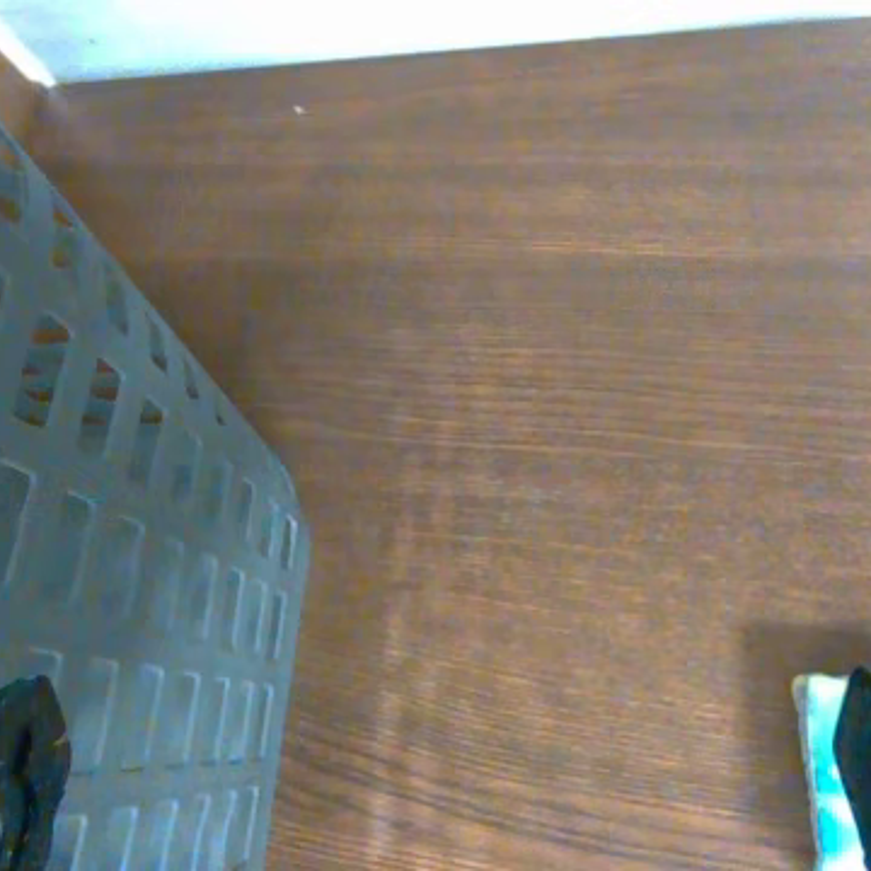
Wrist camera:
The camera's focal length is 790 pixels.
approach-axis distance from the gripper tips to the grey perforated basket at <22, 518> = 71 mm
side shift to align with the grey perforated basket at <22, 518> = 93 mm to the left
